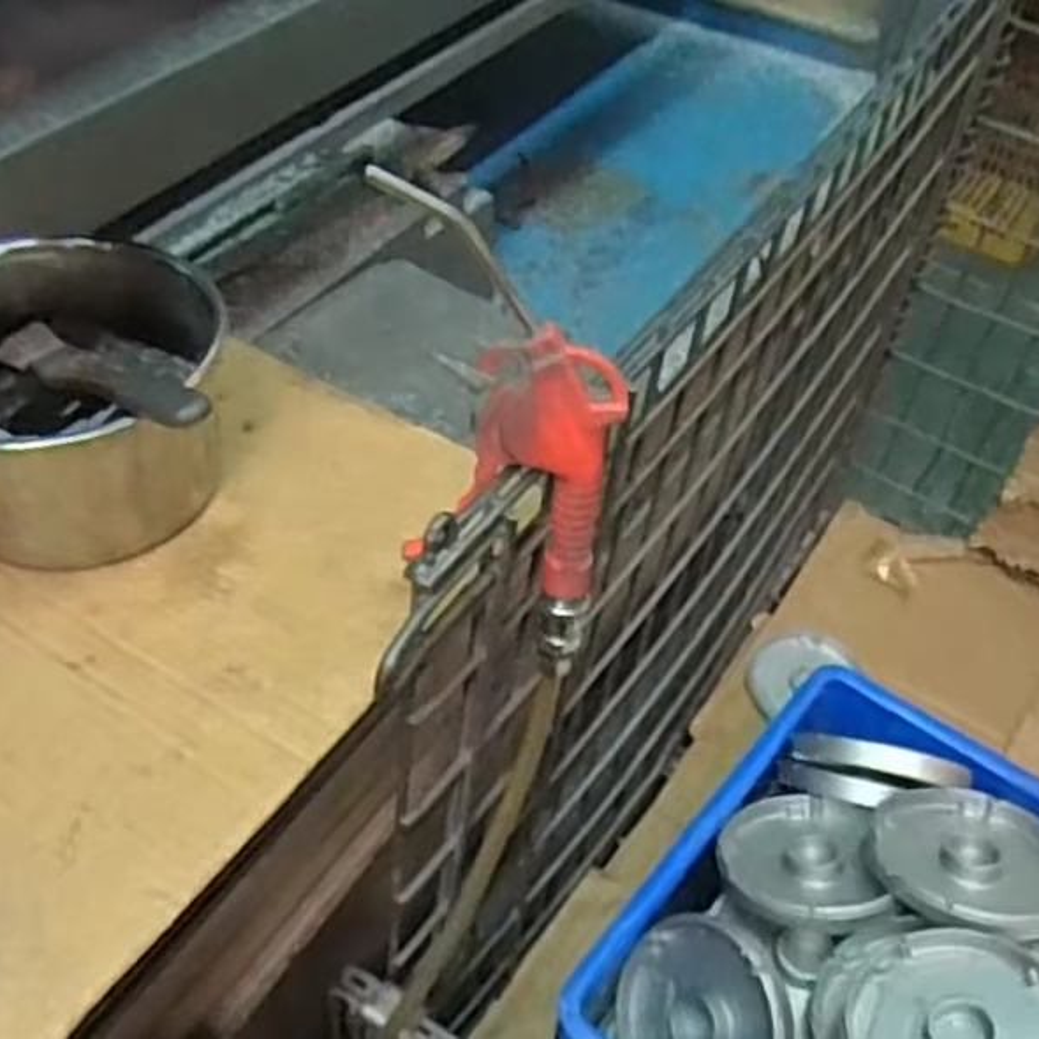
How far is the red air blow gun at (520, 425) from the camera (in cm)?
47.0
